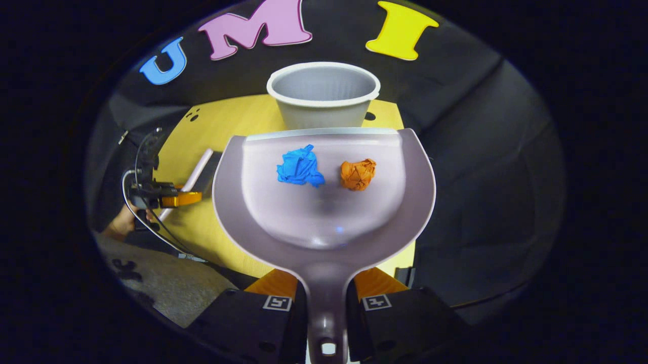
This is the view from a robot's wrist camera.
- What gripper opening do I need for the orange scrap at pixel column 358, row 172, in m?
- Close to 0.04 m.
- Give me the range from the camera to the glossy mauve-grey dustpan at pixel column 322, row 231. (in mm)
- Depth: 156 mm.
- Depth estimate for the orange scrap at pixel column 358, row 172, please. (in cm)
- 16 cm.
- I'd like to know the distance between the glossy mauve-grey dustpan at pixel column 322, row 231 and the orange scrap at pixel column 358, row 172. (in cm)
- Estimated: 8 cm.
